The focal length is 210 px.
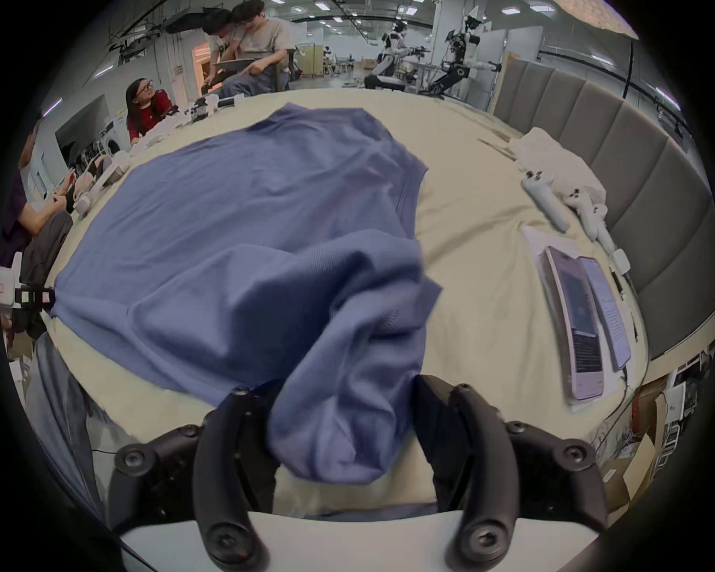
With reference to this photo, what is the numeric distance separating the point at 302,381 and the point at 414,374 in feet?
0.212

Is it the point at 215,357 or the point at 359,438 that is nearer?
the point at 359,438

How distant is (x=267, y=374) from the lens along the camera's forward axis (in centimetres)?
12.0

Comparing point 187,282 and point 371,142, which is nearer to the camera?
point 187,282

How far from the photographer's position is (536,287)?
6.10 inches

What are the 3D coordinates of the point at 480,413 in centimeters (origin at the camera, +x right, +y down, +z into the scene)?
(4.6, 4.7, 6.1)

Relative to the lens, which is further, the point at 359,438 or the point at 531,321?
the point at 531,321

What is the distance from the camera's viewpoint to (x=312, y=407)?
8.5cm

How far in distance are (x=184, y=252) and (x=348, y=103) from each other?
562 mm

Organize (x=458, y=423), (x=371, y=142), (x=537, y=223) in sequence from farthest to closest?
(x=371, y=142) → (x=537, y=223) → (x=458, y=423)

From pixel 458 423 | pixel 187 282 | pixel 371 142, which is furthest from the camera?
pixel 371 142

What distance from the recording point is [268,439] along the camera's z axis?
7.3 centimetres

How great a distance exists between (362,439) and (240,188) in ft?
0.876

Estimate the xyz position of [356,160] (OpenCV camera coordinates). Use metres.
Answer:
(-0.002, -0.155, 0.231)

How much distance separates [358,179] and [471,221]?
130 millimetres

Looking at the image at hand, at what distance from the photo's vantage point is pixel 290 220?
180 millimetres

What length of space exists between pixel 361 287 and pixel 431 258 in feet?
0.277

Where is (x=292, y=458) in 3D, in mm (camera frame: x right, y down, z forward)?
(-30, 78, 72)

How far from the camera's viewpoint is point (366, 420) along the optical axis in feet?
0.305

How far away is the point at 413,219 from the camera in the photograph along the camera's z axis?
188mm

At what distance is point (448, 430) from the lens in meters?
0.070

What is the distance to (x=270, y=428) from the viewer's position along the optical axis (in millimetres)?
75

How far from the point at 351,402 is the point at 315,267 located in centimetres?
6.7
